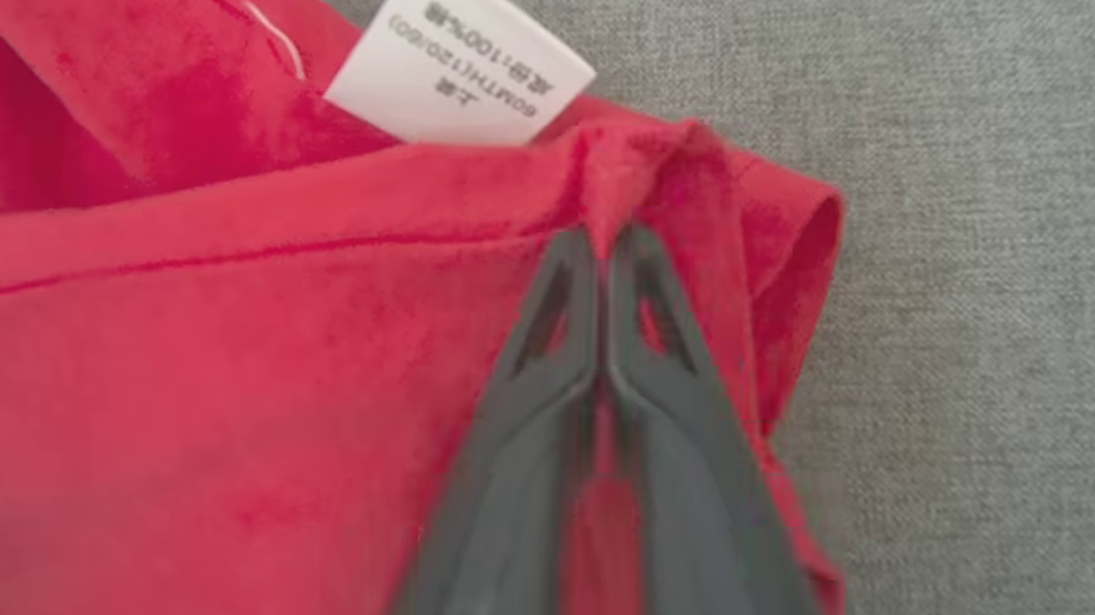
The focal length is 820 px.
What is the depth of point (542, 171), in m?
0.108
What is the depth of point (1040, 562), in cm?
12.0
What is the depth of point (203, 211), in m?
0.109
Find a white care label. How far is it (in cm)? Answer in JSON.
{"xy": [458, 52], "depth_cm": 10.5}
